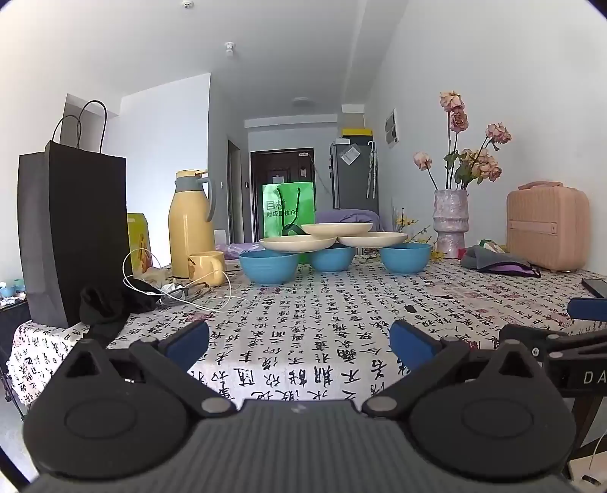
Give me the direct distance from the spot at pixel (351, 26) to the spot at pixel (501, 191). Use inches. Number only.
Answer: 83.7
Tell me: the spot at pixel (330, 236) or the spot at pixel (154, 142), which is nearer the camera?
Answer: spot at pixel (330, 236)
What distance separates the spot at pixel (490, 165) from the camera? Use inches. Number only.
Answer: 28.2
